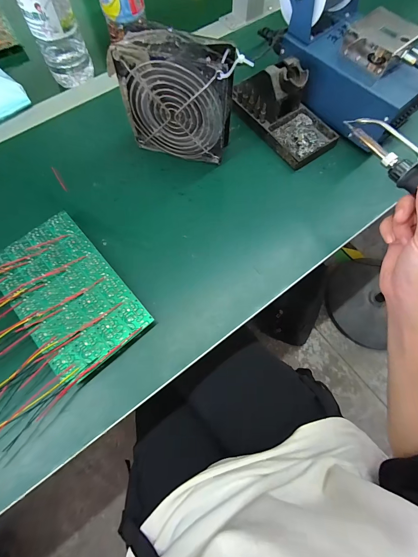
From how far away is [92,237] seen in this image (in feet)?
1.023

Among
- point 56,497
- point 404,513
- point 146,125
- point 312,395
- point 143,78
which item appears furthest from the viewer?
point 56,497

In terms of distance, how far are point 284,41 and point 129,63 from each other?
0.216m

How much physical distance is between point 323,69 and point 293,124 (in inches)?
2.59

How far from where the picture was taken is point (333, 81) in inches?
13.19

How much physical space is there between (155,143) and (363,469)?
0.489 metres

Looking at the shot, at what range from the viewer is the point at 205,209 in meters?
0.379

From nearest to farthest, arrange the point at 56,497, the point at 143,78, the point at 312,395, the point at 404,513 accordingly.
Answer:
the point at 404,513
the point at 143,78
the point at 312,395
the point at 56,497

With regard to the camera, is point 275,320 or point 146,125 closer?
point 146,125

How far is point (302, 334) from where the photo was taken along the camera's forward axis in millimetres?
962

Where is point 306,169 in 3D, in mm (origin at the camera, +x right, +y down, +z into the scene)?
(131, -148, 360)

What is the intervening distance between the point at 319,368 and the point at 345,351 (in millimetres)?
121

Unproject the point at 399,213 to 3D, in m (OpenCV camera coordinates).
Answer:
(0.179, -0.061, 0.251)

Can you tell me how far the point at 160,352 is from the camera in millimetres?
435

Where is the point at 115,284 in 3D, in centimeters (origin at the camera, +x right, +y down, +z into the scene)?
(-10.0, 0.6, 28.6)

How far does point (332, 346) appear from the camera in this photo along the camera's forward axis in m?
1.013

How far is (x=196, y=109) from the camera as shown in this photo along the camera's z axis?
29.0 centimetres

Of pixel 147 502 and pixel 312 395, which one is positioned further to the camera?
pixel 312 395

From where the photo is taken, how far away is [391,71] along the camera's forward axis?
0.314 m

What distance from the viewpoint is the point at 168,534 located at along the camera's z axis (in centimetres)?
30.6

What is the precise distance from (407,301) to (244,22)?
20.77 inches

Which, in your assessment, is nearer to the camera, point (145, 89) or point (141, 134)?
point (145, 89)

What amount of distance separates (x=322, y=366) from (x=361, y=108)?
0.874m
